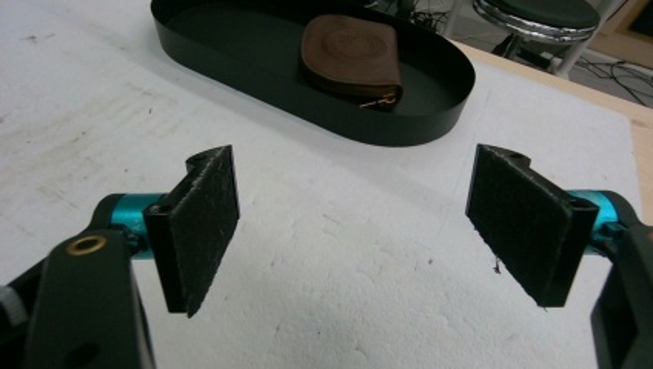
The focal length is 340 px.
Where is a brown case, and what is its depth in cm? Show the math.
Location: (350, 56)
Endpoints: (301, 51), (399, 70)
Size in pixels = sqrt((399 - 301)^2 + (70 - 51)^2) = 100 px
Physical size ≈ 8.4 cm
Distance from the camera = focal length * physical size / size in pixels = 340 * 8.4 / 100 = 28.6 cm
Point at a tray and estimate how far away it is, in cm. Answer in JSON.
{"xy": [231, 39], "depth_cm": 32.4}
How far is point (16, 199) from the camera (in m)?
0.184
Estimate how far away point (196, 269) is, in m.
0.081
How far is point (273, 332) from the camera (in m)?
0.153
